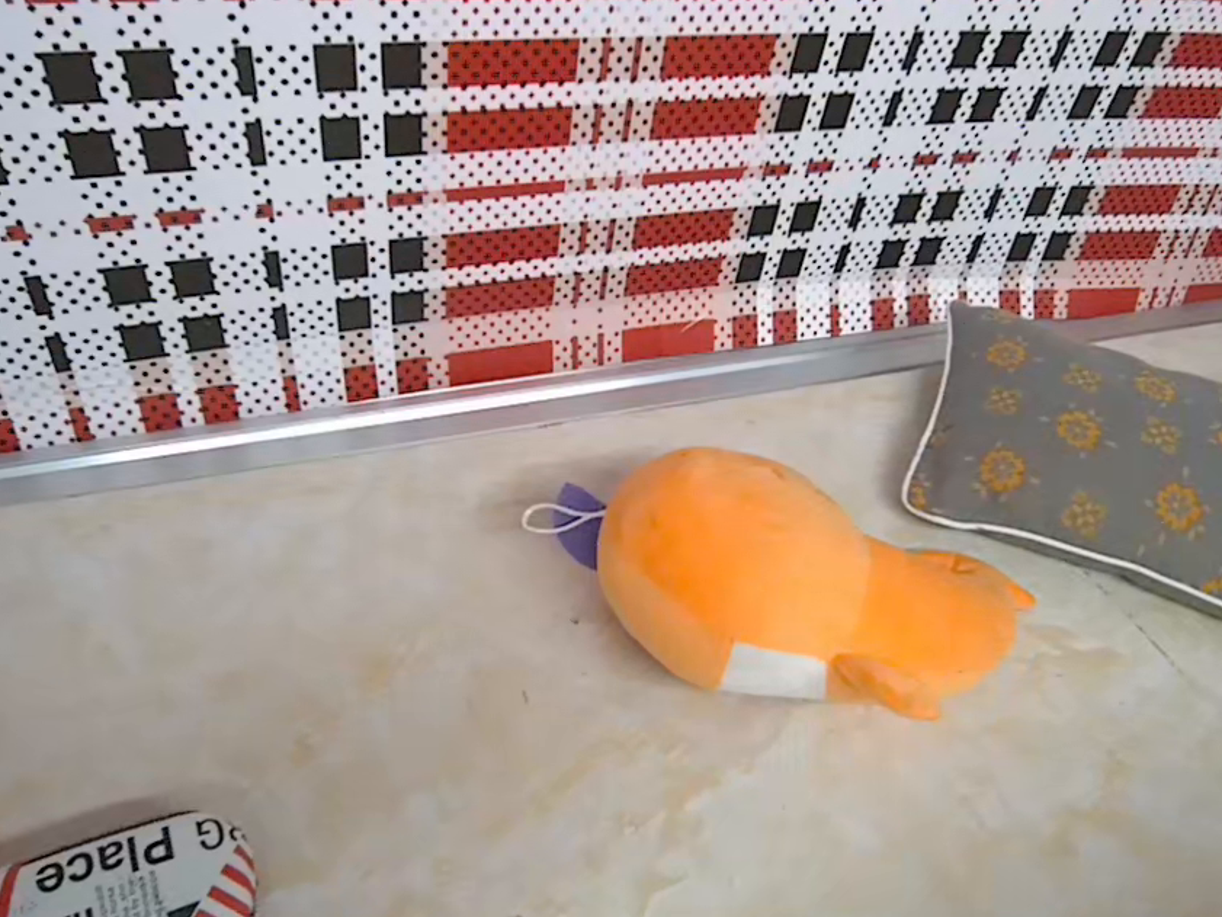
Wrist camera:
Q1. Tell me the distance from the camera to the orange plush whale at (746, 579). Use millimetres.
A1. 399 millimeters

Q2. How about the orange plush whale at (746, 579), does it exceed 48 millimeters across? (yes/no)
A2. Yes

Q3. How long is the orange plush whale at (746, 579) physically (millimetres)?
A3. 182 millimeters

